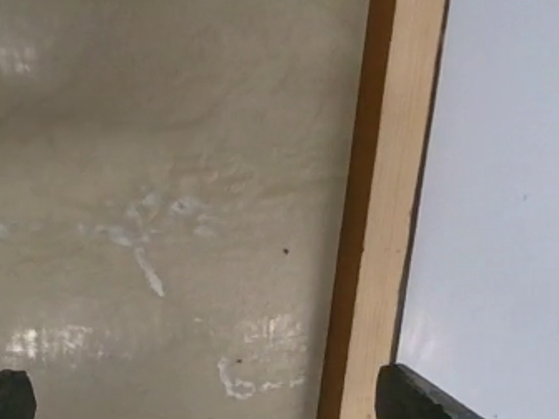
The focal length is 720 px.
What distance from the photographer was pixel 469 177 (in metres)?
0.247

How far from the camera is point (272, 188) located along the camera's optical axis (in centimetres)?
23.0

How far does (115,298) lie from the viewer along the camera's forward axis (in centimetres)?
22.5

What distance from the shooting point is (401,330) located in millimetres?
241

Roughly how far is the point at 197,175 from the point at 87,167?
0.110 ft

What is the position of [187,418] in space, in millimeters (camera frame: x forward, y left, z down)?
(242, 32, 72)

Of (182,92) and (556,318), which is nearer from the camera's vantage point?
(182,92)

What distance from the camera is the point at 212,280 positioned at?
0.232 meters

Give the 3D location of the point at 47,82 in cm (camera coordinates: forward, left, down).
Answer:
(20.5, 6.7, -3.6)

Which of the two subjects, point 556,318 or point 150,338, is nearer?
point 150,338

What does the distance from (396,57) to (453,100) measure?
3.1cm

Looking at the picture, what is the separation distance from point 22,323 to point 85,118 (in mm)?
68

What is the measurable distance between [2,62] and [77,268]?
0.065 meters

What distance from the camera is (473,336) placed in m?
0.263

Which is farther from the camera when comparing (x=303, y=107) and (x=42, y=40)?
(x=303, y=107)

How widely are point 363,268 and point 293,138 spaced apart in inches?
1.87

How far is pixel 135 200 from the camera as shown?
219 millimetres

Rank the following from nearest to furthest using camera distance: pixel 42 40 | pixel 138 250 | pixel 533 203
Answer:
pixel 42 40, pixel 138 250, pixel 533 203

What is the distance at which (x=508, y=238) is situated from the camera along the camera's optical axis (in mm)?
257

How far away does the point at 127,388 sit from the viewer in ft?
0.767

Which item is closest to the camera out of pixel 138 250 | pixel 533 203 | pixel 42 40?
pixel 42 40

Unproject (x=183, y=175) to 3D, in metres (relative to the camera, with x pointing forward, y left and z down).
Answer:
(0.222, 0.030, -0.010)

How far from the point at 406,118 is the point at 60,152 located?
0.105 m
